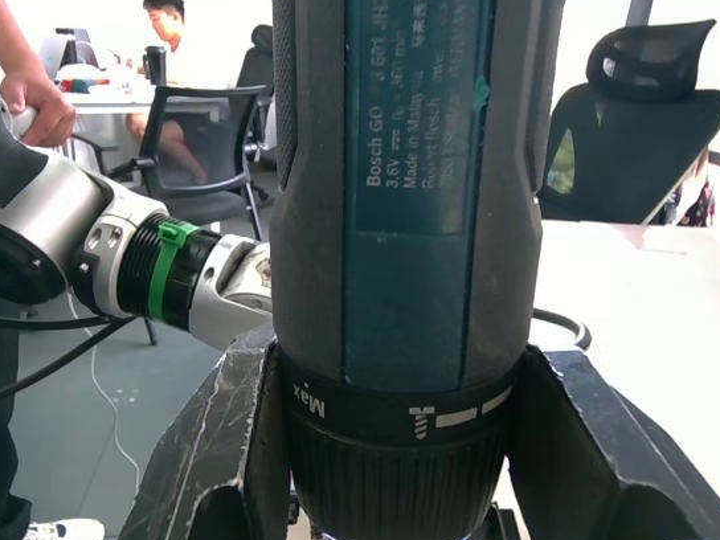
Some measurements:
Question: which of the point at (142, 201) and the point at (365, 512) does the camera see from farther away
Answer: The more distant is the point at (142, 201).

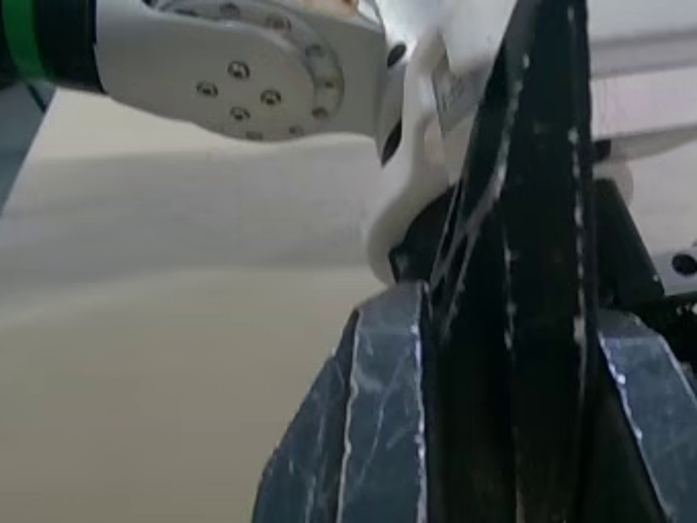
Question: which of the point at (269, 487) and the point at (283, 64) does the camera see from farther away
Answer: The more distant is the point at (283, 64).

